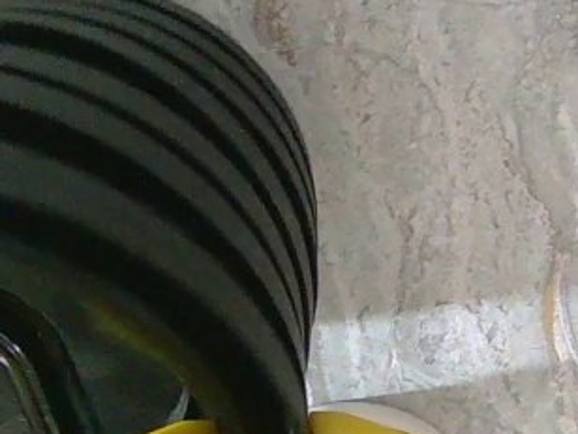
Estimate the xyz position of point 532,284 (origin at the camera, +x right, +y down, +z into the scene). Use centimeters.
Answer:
(5.5, 1.5, 17.1)

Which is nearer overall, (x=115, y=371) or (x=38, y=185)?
(x=38, y=185)

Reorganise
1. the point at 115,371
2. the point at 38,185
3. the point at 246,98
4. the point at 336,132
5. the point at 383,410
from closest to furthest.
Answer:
the point at 38,185 < the point at 115,371 < the point at 246,98 < the point at 336,132 < the point at 383,410

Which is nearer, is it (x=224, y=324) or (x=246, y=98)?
(x=224, y=324)

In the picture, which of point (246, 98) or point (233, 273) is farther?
point (246, 98)

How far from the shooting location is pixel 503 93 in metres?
0.154

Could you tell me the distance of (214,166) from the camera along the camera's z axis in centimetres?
9.0

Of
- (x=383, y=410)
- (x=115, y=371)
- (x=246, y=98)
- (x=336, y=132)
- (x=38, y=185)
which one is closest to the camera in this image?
(x=38, y=185)

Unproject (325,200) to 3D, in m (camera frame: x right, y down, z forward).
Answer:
(0.008, -0.004, 0.164)

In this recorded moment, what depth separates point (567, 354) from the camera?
178 millimetres

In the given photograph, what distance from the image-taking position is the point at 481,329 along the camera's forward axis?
0.576ft

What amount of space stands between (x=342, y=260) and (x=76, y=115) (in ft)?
0.335

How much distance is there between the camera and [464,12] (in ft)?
0.486

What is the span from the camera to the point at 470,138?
0.158 m

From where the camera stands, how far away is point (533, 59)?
0.152m

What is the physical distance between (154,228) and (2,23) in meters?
0.041

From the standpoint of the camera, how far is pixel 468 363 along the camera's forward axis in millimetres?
179

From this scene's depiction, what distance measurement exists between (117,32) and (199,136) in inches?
1.01

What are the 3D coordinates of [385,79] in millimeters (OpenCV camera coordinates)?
(20, -29, 154)

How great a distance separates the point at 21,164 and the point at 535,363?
0.473 feet

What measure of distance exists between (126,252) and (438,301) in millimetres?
116

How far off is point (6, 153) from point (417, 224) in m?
0.112

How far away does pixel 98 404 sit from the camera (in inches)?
3.90
